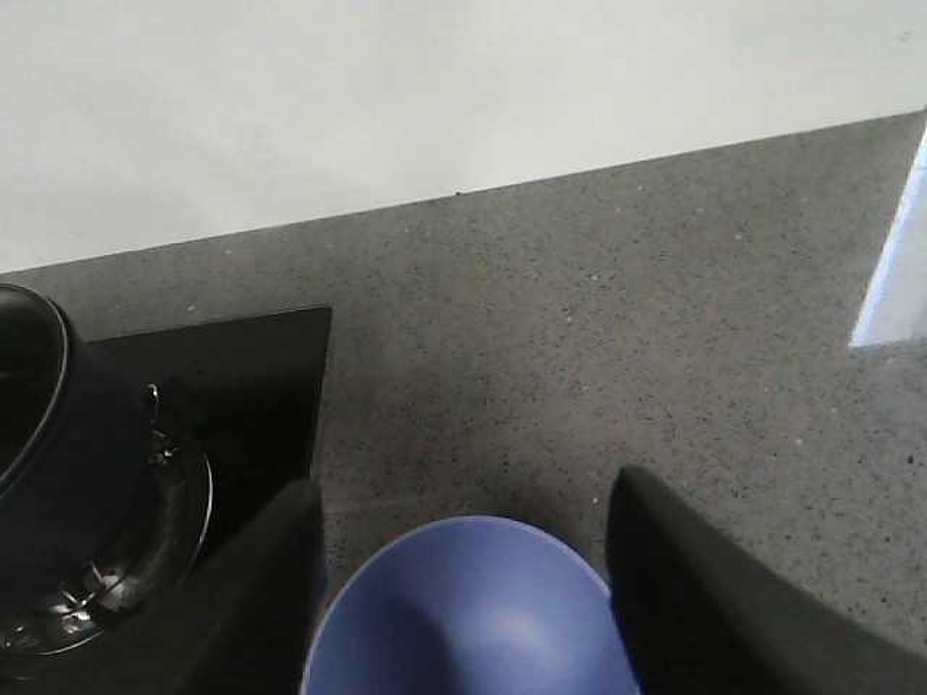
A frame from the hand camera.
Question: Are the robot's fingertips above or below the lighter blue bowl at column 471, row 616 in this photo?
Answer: In the photo, the robot's fingertips are above the lighter blue bowl at column 471, row 616.

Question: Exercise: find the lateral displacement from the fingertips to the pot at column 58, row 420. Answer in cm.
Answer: Best guess: 19.6cm to the left.

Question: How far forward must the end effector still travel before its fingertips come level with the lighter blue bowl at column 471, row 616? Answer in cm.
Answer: About 19.9cm.

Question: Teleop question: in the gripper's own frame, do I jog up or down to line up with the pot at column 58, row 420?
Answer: The gripper should go down.

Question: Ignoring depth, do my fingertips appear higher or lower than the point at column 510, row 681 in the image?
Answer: The fingertips are higher in the image.

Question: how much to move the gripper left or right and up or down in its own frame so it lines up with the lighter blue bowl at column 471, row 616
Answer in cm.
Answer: Go 0.3cm to the right and 19.9cm down.

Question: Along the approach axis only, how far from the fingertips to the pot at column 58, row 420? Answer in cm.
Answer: 21.2cm or so.

